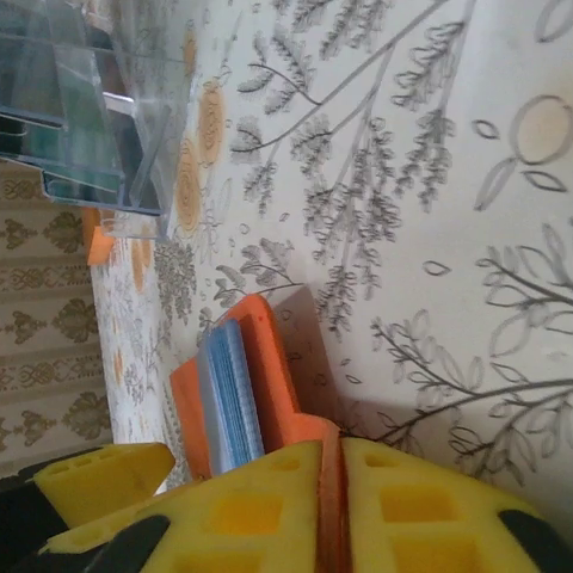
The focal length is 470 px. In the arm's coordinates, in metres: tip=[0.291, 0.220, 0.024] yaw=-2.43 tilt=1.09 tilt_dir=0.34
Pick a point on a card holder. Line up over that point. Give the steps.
Card holder: pixel (270, 351)
Where the gripper would land: (382, 449)
Offset right in the image ≈ -0.027 m
Offset up in the image ≈ 0.018 m
Image right, in the arm's axes = (cos(yaw), sin(yaw)) = (cos(-2.43), sin(-2.43)) = (-0.757, -0.653)
Image up, in the arm's axes = (-sin(yaw), cos(yaw)) = (0.653, -0.757)
Move = offset right · image right + offset up · image up = -0.027 · (-0.757, -0.653) + 0.018 · (0.653, -0.757) = (0.032, 0.004) m
Target = tip + move = (0.291, 0.220) + (0.032, 0.004) = (0.323, 0.224) m
Length of the move = √(0.032² + 0.004²) = 0.032 m
Lined up before moving (within 0.02 m)? 0.032 ≥ 0.02, so no
